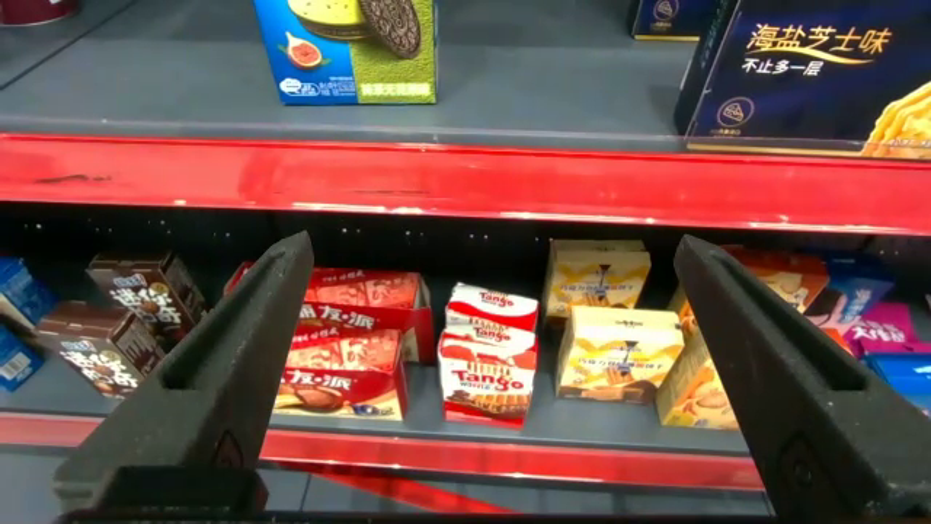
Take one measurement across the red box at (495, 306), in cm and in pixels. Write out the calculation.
True span ≈ 9.8 cm
Edges: (449, 303), (537, 310)
Span in pixels = √((537 - 449)² + (310 - 303)²) = 88 px
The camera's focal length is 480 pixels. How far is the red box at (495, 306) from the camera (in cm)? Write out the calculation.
Distance from the camera = focal length · true span / span in pixels = 480 · 9.8 / 88 = 53.5 cm
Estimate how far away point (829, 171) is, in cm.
25.6
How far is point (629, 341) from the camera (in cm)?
54.1
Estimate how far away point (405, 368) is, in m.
0.653
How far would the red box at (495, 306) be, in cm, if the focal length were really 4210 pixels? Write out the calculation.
Distance from the camera = focal length · true span / span in pixels = 4210 · 9.8 / 88 = 468.8 cm
